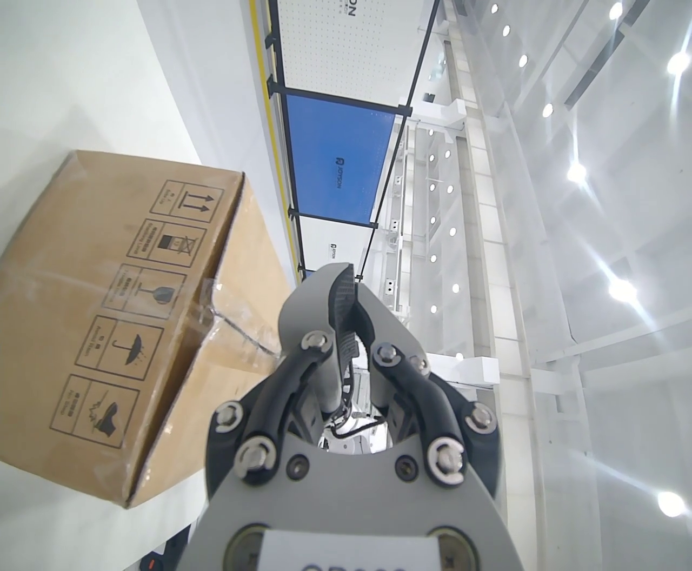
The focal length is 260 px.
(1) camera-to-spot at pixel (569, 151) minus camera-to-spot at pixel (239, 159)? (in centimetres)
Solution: About 204.0 cm further away.
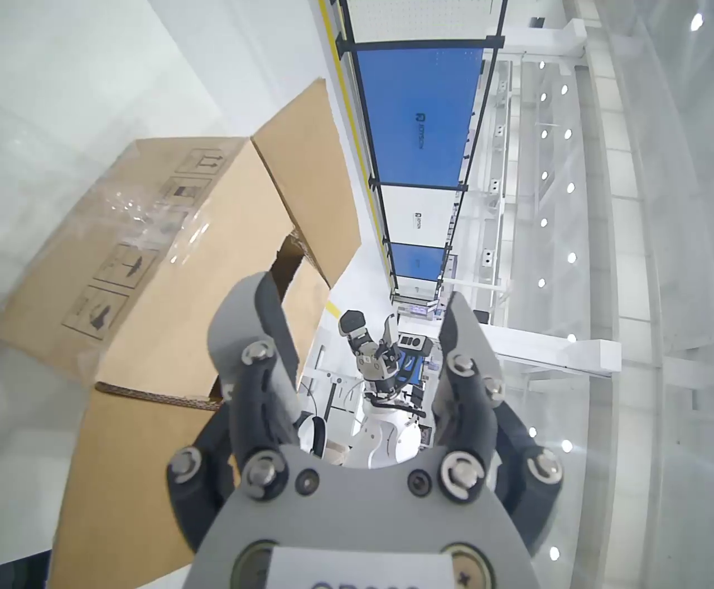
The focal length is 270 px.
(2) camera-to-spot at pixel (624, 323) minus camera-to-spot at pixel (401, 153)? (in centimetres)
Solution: About 114.1 cm further away.
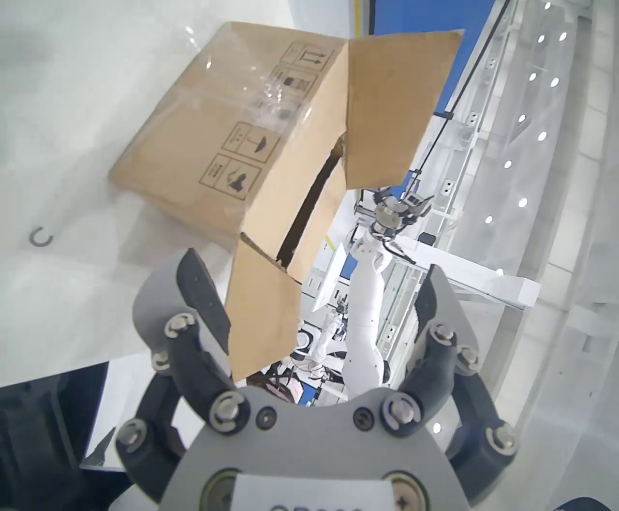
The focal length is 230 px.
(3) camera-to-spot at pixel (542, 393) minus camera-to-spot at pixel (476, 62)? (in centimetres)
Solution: About 175.8 cm further away.
